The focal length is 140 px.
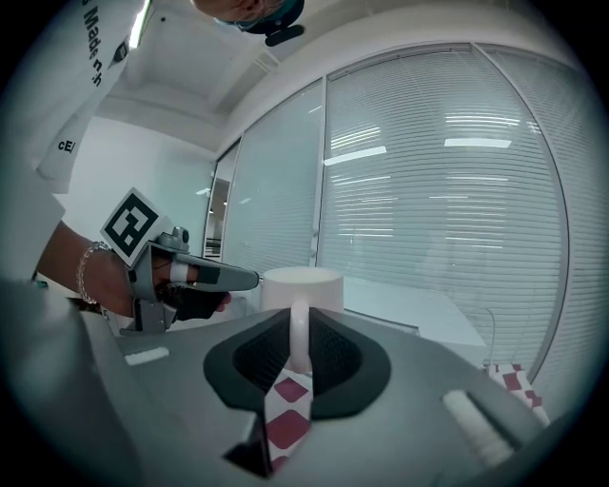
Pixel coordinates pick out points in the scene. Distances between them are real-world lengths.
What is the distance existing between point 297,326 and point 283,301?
24 mm

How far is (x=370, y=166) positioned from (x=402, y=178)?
0.15 meters

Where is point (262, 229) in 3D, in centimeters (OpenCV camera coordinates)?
(-32.6, -8.8, 103.6)

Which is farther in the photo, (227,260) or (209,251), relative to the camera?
(209,251)

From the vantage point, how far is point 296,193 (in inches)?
33.16

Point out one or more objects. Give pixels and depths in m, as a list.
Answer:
- cup (301, 285): 0.111 m
- handle (299, 333): 0.097 m

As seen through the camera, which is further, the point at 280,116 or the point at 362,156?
the point at 280,116

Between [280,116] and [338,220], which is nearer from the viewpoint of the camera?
[338,220]

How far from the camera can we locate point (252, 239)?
1.13 meters

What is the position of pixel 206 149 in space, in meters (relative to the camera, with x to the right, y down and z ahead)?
(-1.875, -1.723, 2.096)

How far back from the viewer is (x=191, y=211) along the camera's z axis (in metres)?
2.04

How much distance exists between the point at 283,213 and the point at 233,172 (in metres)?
1.23

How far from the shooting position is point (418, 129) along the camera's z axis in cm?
43.1

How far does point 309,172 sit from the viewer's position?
79.2 cm

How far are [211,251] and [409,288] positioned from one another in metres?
2.77

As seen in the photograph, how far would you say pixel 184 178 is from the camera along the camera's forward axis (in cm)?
189.6

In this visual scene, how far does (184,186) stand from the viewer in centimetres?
191.1

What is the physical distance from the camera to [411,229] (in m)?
0.47
